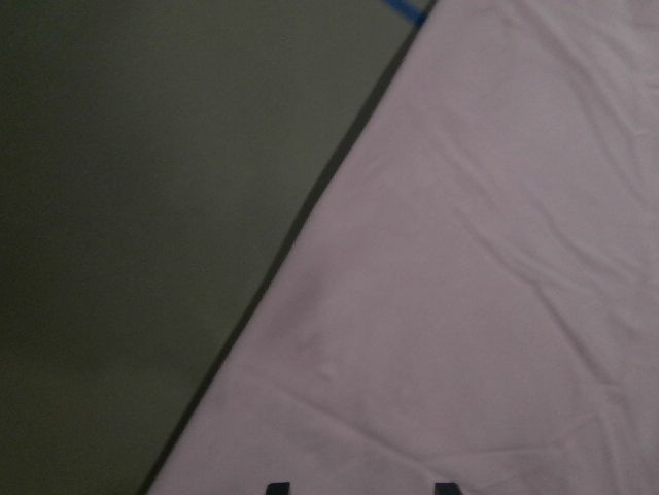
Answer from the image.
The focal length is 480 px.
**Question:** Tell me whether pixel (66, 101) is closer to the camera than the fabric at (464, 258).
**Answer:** Yes

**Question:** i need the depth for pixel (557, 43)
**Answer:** 297 mm from the camera.

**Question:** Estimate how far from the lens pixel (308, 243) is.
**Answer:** 233 mm, roughly.

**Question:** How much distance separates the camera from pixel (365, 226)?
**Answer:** Around 243 mm.

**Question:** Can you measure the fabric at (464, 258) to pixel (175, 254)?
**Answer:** About 148 mm apart.

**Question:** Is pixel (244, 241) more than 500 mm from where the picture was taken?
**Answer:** No

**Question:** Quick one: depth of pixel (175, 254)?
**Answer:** It's roughly 214 mm from the lens.

